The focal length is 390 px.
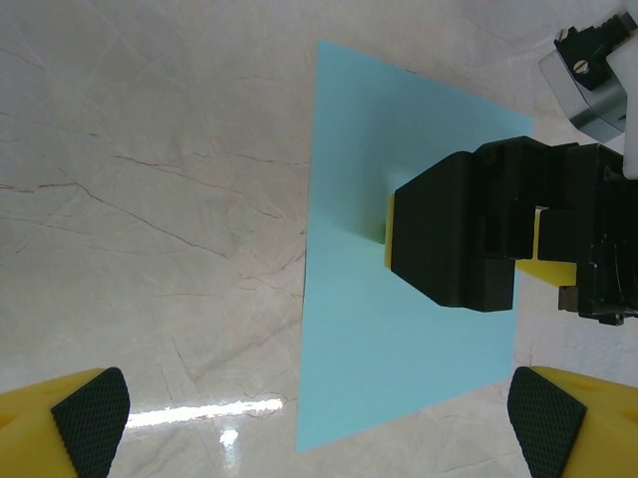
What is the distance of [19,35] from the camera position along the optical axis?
11.8cm

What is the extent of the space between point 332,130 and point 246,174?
0.050m

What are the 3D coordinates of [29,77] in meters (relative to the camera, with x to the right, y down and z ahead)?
(-0.088, -0.050, 0.120)

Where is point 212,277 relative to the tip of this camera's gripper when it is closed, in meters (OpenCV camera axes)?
(-0.041, -0.020, 0.066)

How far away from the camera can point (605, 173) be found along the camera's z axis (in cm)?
13.6

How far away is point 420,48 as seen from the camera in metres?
0.216

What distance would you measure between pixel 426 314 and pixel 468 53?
0.163m

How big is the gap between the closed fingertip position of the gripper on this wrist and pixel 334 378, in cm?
11.3

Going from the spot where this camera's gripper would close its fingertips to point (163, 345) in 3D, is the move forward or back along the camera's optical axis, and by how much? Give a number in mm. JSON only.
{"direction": "forward", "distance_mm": 57}

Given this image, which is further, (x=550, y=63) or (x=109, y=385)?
(x=550, y=63)

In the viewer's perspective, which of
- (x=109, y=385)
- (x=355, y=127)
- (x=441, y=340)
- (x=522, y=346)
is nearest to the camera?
(x=109, y=385)

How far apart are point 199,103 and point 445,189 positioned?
0.331 ft

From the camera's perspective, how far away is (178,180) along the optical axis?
0.148m

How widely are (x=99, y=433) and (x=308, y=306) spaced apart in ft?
0.371

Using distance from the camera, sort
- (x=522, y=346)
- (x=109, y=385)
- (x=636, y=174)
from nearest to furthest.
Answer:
(x=109, y=385) → (x=636, y=174) → (x=522, y=346)

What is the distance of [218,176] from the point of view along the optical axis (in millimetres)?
157

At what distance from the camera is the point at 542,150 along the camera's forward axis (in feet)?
0.468

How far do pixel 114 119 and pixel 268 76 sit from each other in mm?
65

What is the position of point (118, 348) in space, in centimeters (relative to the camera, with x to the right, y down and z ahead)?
(-7.0, 3.9, 14.0)

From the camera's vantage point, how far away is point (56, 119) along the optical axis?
12.4cm

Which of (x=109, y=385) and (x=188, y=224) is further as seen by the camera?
(x=188, y=224)

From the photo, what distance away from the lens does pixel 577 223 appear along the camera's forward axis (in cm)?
13.5

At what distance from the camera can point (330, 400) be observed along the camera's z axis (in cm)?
19.9

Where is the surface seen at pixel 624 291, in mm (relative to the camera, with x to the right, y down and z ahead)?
(115, 19, 142)

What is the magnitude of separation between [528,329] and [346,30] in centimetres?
26.4

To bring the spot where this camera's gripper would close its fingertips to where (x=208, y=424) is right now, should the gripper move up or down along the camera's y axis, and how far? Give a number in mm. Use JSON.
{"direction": "down", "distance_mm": 42}

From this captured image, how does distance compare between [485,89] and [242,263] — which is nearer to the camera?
[242,263]
